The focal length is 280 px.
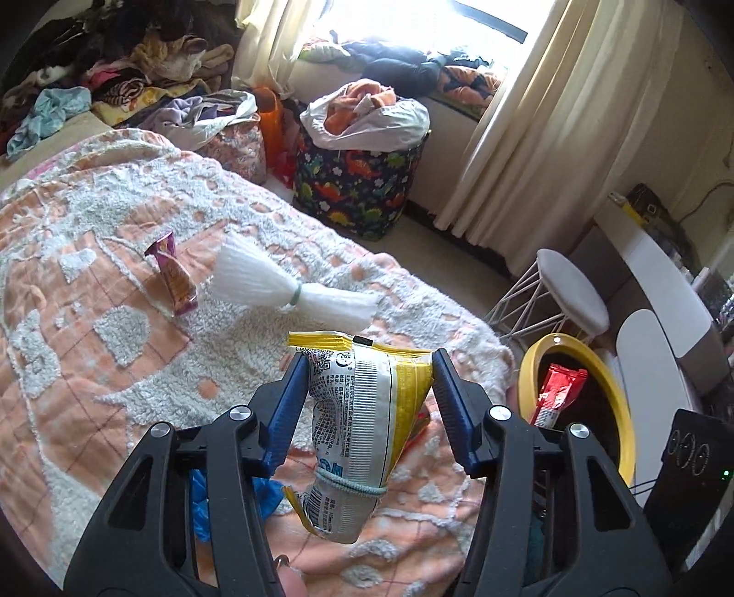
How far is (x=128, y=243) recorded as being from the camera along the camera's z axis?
21.4 centimetres

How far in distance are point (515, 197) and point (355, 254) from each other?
108.8 centimetres

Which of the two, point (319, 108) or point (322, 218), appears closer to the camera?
point (319, 108)

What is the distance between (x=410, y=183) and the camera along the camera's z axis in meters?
1.164

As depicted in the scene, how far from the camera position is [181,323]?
189mm

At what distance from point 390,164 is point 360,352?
986 mm

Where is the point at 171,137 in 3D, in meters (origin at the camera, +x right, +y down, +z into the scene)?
(-0.759, -0.602, 0.784)

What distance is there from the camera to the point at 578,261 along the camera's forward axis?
1.135 m

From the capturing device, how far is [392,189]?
3.482 feet

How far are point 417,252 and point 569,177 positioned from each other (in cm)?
80.3

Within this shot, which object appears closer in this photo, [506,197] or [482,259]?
[506,197]

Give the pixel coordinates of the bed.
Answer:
[115, 368]

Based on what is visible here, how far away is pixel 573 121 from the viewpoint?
78.8 centimetres

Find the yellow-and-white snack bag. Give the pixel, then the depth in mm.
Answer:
[363, 413], 96 mm

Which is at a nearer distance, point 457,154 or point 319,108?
point 319,108

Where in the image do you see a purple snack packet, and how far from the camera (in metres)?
(172, 278), 0.195 metres

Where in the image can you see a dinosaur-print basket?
[358, 188]

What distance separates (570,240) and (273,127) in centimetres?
157.7

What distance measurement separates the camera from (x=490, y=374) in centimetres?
28.4

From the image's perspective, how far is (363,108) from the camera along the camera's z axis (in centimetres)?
85.4

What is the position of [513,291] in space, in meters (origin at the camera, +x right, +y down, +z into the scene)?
(0.504, -0.004, 0.878)
